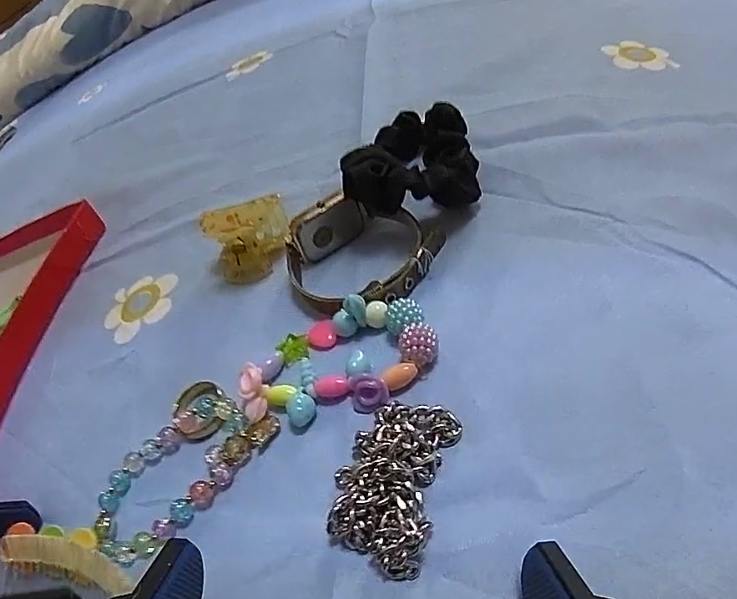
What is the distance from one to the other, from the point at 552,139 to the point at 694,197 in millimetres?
77

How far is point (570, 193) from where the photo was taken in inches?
8.15

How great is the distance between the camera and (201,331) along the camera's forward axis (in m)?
0.216

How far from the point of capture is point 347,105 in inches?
12.50

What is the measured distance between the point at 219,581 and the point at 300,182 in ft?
0.663

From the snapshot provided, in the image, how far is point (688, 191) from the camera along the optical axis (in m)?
0.190

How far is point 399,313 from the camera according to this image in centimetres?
17.9

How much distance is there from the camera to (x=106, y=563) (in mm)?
141

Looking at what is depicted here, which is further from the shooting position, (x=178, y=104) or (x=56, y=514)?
(x=178, y=104)

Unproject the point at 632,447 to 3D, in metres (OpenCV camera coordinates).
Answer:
(0.075, 0.038, 0.127)

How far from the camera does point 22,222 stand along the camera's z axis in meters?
0.416

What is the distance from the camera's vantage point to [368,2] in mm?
473

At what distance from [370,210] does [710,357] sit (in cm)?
15.0

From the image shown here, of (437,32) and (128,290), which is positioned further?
(437,32)

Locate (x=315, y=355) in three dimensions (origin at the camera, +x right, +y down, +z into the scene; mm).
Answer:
(-19, 20, 185)

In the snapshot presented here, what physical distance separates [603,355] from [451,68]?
23.9 centimetres

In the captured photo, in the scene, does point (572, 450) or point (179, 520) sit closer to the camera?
point (572, 450)

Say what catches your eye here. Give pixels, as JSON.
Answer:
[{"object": "silver chain", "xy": [395, 484]}]
